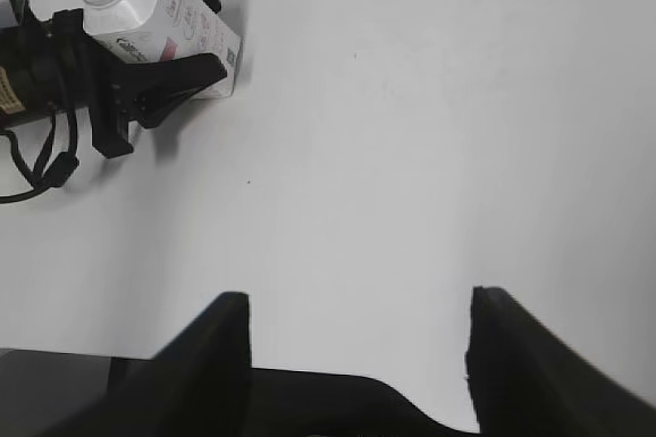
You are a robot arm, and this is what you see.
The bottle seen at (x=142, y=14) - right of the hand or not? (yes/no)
no
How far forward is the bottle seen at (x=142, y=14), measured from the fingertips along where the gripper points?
Around 27.2 centimeters forward.
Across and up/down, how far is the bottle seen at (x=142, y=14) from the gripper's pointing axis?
Go 13.0 centimeters left and 4.2 centimeters up.
